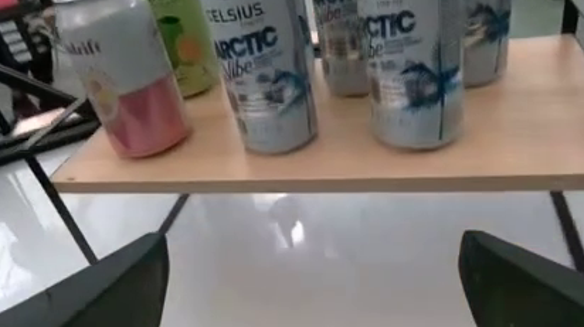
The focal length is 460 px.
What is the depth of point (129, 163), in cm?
35.4
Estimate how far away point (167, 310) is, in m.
0.424
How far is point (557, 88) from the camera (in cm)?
30.8
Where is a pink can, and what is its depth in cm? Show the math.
Location: (126, 81)
Edge pixels: (82, 82), (167, 54)
Apparent size = √((167 - 82)² + (82 - 54)²) = 89 px
Actual size ≈ 6.1 cm
Depth = focal length × actual size / apparent size = 460 × 6.1 / 89 = 31.5 cm
